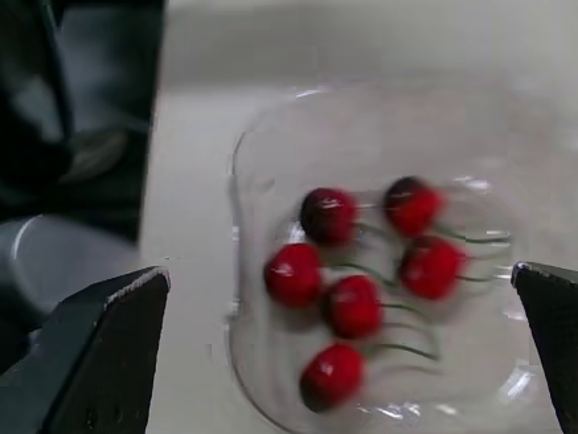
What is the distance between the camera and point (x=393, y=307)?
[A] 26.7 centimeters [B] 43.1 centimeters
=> [A]
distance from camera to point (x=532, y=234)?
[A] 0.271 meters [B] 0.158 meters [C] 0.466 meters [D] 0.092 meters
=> [A]
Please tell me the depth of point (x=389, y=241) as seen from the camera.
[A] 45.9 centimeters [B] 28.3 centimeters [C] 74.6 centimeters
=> [B]
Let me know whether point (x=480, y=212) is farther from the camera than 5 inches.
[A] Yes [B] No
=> [A]
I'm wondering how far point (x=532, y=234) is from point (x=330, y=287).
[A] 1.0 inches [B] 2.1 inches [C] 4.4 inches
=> [C]
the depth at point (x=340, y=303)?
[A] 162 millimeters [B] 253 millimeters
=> [B]
